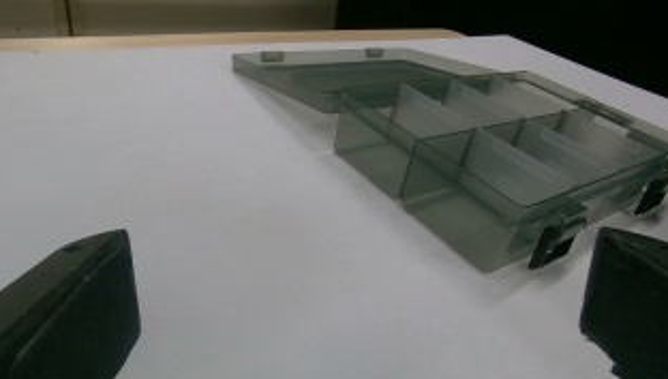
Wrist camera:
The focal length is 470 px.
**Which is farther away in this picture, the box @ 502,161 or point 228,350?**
box @ 502,161

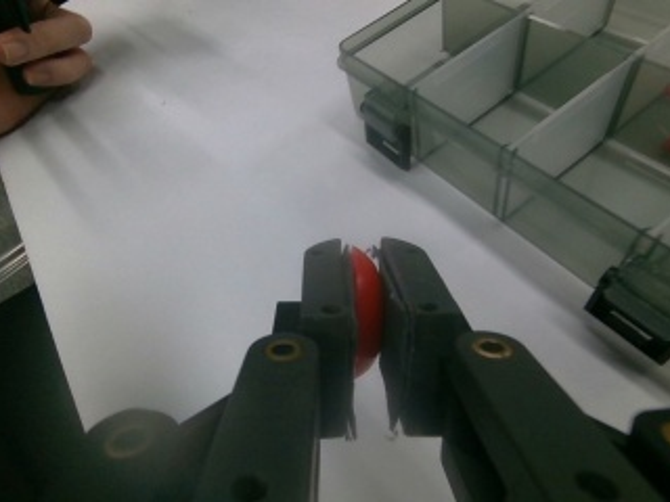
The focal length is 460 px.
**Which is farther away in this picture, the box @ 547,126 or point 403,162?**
point 403,162

